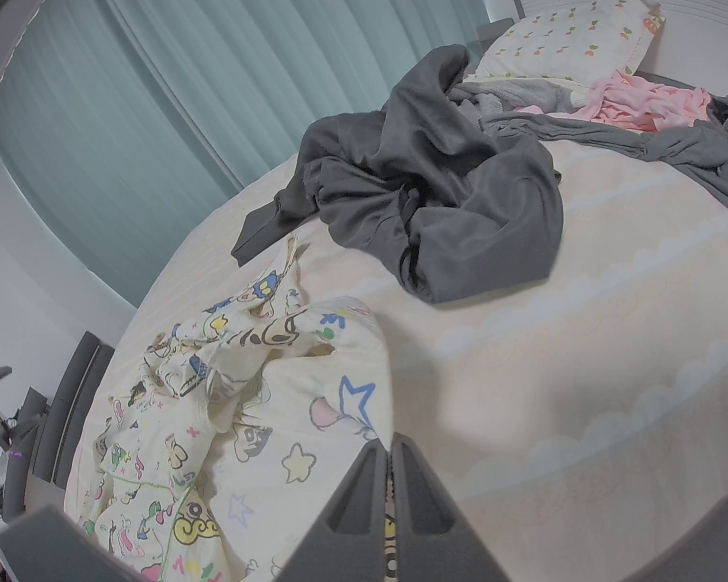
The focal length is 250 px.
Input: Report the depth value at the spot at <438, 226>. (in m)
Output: 0.153
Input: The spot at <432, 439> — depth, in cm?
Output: 10.7
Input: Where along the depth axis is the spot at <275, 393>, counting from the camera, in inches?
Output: 5.6
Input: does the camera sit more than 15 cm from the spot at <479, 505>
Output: no
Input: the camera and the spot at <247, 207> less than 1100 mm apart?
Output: yes
